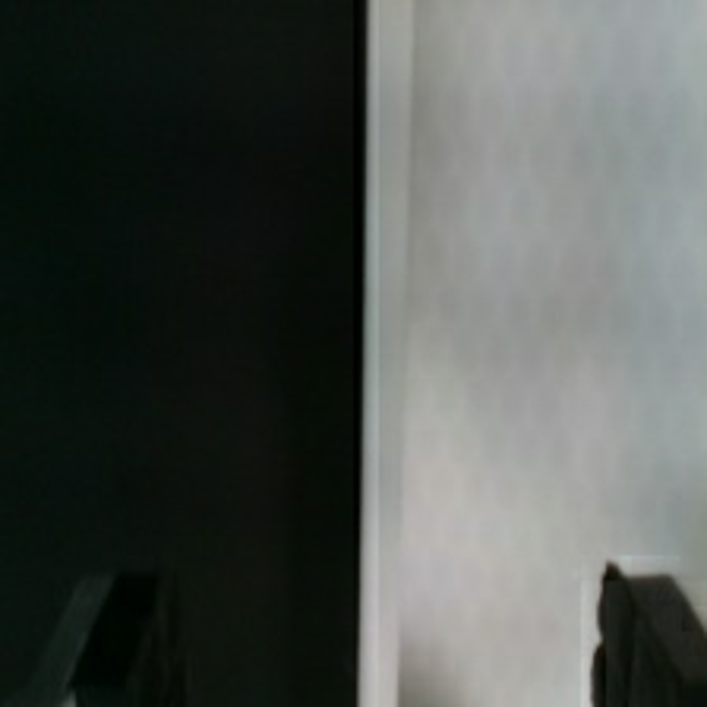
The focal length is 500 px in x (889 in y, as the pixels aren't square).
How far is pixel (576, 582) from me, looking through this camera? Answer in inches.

4.3in

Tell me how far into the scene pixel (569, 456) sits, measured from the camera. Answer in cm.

10.6cm

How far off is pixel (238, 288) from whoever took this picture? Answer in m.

0.109m

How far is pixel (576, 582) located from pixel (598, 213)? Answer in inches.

1.8in

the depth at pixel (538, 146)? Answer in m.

0.097m

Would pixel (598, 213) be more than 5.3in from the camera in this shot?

nope

